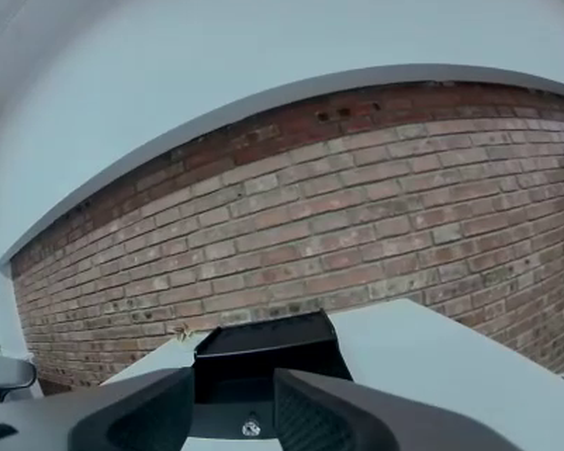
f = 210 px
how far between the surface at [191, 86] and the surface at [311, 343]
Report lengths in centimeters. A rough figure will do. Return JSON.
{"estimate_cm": 79}

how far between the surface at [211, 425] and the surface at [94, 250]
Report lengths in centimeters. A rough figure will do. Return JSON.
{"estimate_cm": 95}

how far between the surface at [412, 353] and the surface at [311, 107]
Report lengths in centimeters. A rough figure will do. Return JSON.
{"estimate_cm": 74}

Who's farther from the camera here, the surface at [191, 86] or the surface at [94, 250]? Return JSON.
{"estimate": "surface at [94, 250]"}

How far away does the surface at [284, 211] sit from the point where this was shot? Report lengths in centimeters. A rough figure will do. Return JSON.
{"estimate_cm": 67}

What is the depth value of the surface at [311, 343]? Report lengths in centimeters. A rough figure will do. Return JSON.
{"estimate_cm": 29}

